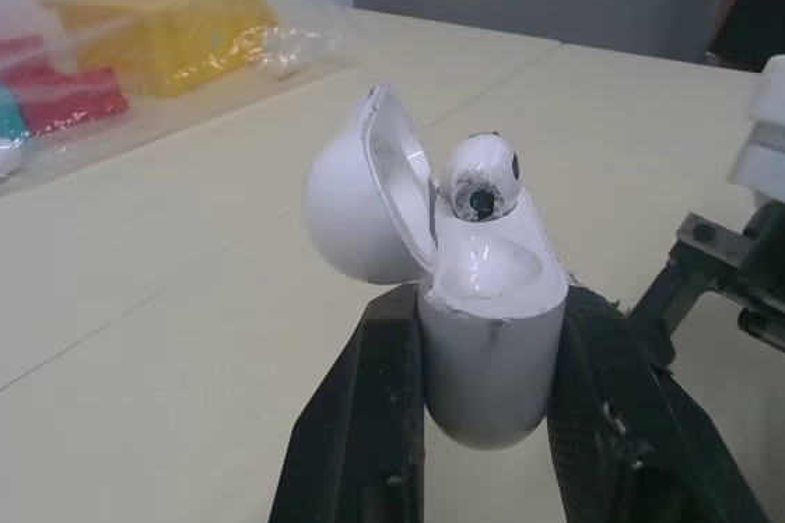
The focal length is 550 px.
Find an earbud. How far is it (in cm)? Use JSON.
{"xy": [480, 185], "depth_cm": 8.2}
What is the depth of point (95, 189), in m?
0.329
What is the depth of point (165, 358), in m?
0.217
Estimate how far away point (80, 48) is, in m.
0.444
